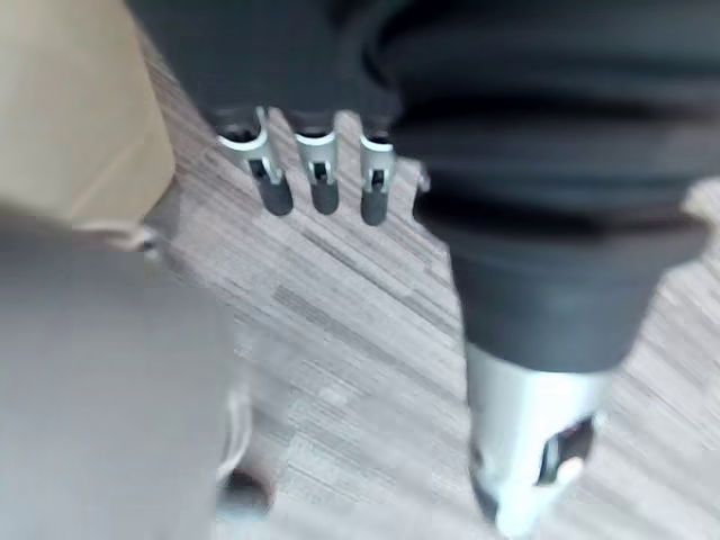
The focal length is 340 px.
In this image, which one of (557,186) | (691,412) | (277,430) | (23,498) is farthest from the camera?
(691,412)

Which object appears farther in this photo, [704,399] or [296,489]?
[704,399]

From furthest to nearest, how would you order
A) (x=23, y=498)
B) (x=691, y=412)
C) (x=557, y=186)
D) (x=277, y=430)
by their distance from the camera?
(x=691, y=412) → (x=277, y=430) → (x=23, y=498) → (x=557, y=186)

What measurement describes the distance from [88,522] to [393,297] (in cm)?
55.1

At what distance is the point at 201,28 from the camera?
5.2 cm

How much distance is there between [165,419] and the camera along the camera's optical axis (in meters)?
0.14

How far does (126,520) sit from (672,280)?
1212 mm

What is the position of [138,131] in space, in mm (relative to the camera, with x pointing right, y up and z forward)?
(-239, 155, 352)

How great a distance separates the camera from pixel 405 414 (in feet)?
2.06

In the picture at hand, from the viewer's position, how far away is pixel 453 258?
0.279 feet

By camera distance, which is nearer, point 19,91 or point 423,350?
point 19,91

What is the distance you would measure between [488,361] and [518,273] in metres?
0.04

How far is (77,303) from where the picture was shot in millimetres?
113

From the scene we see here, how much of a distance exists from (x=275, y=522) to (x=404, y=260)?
1.586ft

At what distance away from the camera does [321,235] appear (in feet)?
1.98

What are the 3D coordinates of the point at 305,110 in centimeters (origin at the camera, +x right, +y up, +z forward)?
(-1.3, 3.5, 7.0)

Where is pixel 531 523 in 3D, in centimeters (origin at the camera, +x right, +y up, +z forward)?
(5.9, -8.9, 12.5)

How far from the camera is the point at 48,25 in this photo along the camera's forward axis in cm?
20.1

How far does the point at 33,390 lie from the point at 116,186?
0.35 m

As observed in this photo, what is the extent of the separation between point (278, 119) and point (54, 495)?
2.008 feet

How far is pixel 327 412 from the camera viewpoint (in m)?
0.57

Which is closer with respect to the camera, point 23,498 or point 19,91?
point 23,498

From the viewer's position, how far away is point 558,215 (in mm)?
61
